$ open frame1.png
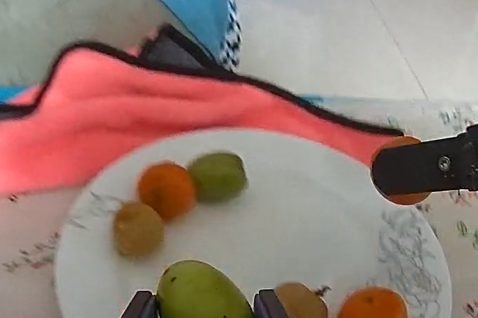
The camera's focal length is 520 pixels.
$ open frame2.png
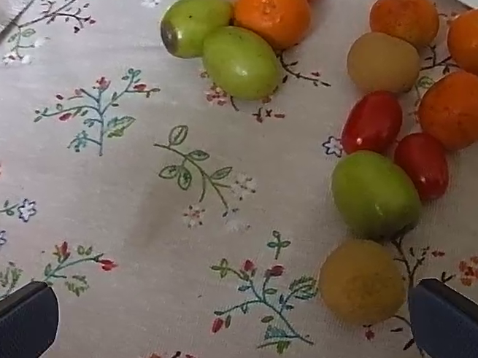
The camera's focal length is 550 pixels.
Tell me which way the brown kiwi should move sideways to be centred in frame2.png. left
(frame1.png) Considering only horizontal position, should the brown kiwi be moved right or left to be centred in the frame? right
